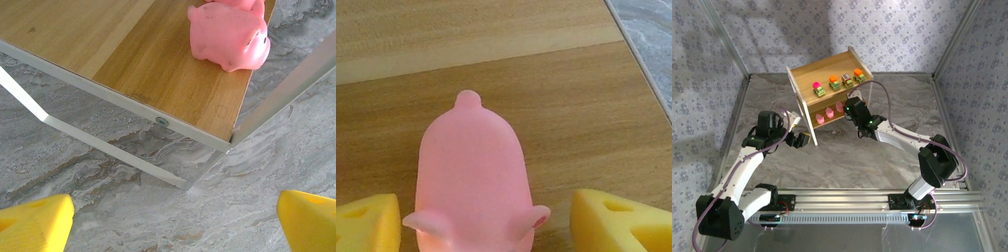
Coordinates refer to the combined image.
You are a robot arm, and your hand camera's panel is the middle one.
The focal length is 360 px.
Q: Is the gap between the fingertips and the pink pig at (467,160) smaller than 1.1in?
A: Yes.
